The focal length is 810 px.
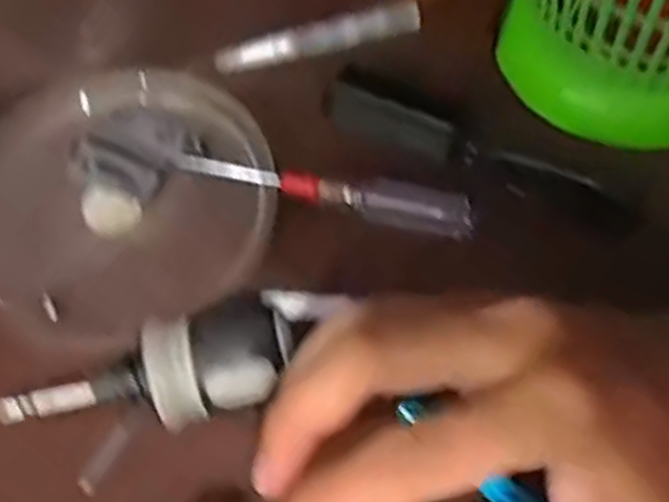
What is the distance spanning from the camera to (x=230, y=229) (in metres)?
0.338

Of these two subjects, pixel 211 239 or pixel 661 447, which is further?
pixel 211 239

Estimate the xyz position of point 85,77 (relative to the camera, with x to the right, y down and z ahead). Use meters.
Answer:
(-0.117, -0.081, 0.379)

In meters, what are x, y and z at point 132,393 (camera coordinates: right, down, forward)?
(-0.070, 0.050, 0.279)

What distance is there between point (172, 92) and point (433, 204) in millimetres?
130

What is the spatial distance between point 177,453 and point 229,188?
11.2 centimetres

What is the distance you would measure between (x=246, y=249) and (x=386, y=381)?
5.47 inches

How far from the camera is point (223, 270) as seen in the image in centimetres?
33.3

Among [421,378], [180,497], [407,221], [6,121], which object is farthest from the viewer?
[6,121]

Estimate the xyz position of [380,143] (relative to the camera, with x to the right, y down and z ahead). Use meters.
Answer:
(0.020, -0.047, 0.357)

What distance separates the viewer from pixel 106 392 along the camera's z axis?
0.284 meters

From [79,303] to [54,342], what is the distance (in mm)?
19

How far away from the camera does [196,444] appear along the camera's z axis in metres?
0.290

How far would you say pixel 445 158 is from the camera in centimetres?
34.4

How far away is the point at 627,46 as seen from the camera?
318mm

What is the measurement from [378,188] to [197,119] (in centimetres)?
9.1

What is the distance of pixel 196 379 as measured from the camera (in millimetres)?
272

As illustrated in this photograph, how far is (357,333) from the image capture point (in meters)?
0.213

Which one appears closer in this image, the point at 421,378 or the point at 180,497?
the point at 421,378

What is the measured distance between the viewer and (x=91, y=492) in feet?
0.945

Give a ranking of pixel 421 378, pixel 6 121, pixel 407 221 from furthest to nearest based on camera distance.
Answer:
pixel 6 121, pixel 407 221, pixel 421 378

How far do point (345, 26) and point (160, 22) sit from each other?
87 millimetres

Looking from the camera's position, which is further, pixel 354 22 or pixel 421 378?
pixel 354 22
